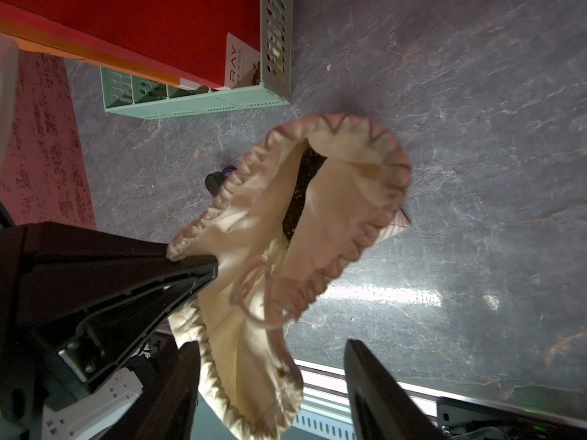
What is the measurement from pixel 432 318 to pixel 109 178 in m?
0.708

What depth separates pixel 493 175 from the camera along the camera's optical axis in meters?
0.307

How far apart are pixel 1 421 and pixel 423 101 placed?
39.5 centimetres

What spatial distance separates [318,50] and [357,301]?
345 millimetres

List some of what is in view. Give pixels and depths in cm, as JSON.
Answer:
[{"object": "red folder", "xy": [150, 35], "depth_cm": 21.2}]

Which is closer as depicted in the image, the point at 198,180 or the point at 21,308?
the point at 21,308

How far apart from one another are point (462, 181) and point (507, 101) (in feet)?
0.284

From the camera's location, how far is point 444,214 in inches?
13.00

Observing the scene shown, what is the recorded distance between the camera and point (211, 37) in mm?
269

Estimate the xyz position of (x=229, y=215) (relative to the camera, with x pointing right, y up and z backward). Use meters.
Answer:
(-0.030, 0.002, -0.111)

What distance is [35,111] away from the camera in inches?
21.79

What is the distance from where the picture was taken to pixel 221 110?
1.352 ft

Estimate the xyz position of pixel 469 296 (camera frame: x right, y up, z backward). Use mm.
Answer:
(218, -89, -336)

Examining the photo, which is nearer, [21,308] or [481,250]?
[21,308]

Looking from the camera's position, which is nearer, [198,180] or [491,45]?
[491,45]

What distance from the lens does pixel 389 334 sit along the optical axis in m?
0.381

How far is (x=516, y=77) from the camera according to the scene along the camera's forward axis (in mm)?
285

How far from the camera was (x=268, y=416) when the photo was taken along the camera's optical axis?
0.123m
